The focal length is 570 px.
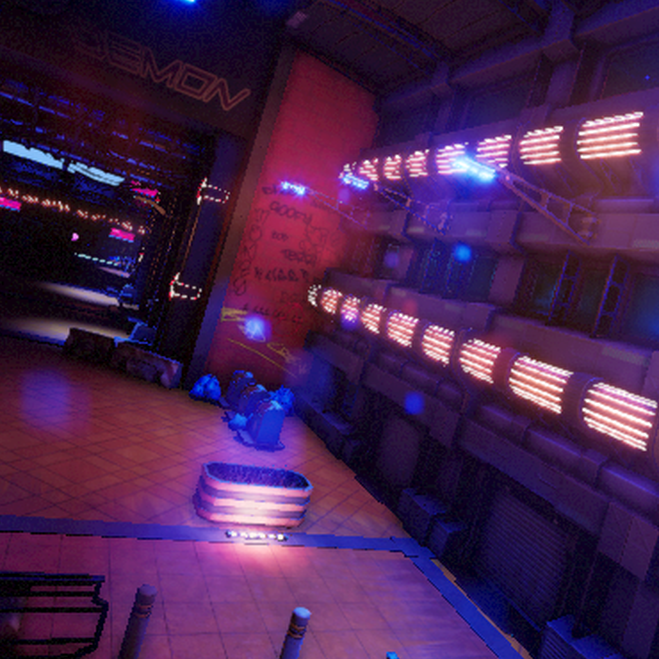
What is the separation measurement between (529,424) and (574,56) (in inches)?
327

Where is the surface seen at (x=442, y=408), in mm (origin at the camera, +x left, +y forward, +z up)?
(-2653, 13117, -1775)

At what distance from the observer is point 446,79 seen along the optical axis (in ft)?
53.4

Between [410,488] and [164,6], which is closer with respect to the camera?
[410,488]

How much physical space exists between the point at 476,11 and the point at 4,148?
48.3m

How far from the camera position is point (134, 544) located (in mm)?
10065

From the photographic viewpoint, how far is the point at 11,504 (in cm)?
1029

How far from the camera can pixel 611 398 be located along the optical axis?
8.58m

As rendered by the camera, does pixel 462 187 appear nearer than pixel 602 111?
No

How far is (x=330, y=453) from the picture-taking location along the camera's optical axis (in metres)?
17.7

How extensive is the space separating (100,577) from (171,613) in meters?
2.17

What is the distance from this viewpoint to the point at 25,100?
72.3ft

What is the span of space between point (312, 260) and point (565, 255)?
1163 cm

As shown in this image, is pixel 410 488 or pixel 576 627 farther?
pixel 410 488

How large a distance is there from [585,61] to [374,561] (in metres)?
11.7

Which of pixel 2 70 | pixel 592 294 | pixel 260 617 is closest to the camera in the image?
pixel 260 617

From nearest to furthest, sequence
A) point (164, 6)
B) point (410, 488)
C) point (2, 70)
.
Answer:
point (410, 488), point (164, 6), point (2, 70)

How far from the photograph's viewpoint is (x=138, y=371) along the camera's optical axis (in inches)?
797

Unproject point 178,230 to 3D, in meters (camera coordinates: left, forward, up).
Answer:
(7.63, 29.79, 5.22)

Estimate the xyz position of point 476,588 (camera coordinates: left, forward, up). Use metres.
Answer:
(-2.96, 11.53, -5.08)

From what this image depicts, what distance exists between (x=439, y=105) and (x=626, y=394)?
480 inches

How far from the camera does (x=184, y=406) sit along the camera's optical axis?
1839 cm

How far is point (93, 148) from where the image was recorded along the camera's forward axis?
24.2m
